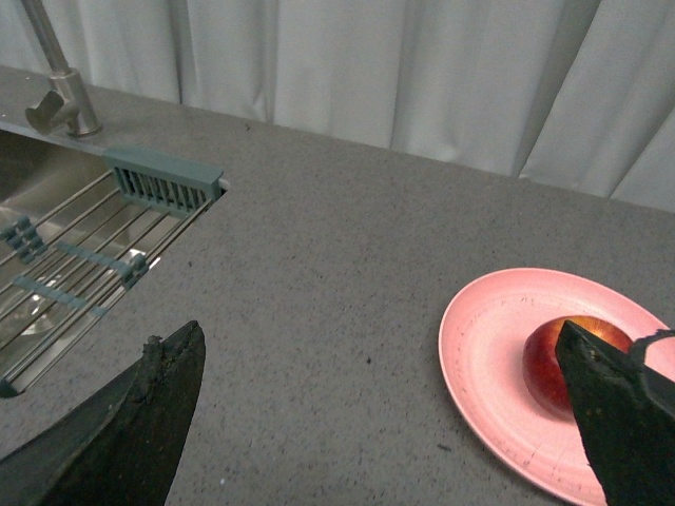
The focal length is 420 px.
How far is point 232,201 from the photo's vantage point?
1.847ft

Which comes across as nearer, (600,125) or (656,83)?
(656,83)

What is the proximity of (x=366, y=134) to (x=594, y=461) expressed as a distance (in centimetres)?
64.1

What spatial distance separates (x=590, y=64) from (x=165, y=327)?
560mm

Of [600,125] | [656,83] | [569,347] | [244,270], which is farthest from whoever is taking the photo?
[600,125]

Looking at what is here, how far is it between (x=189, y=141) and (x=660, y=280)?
0.679m

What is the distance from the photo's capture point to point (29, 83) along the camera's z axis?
80.4 centimetres

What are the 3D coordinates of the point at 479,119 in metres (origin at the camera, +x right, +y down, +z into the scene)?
(0.203, -0.199, 0.597)

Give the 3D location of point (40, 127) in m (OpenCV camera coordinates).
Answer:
(-0.448, -0.200, 0.630)

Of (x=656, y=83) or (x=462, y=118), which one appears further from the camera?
(x=462, y=118)

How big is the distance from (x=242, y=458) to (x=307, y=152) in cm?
47.1

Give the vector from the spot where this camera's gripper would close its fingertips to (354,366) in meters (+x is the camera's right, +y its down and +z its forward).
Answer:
(0.006, 0.078, 0.280)

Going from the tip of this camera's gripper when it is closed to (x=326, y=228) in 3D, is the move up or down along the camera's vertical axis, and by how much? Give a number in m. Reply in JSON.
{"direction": "up", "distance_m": 0.057}

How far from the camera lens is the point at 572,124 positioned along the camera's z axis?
0.549 meters

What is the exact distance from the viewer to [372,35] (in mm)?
578

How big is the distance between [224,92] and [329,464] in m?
0.636

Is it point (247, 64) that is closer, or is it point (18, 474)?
point (18, 474)

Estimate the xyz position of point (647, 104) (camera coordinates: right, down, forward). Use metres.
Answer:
(0.384, -0.192, 0.517)

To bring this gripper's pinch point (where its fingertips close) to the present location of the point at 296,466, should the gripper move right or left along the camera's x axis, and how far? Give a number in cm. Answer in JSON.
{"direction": "left", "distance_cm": 4.0}

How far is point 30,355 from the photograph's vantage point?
1.401ft

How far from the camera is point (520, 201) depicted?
1.916ft

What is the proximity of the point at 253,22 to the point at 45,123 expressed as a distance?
0.350 metres

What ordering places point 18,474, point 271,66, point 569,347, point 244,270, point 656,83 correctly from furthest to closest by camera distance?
point 271,66
point 656,83
point 244,270
point 569,347
point 18,474

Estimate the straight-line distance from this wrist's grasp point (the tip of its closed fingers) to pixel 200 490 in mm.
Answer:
271

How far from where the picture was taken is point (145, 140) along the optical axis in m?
0.678

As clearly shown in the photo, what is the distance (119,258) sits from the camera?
583 mm

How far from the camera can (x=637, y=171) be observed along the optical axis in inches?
22.06
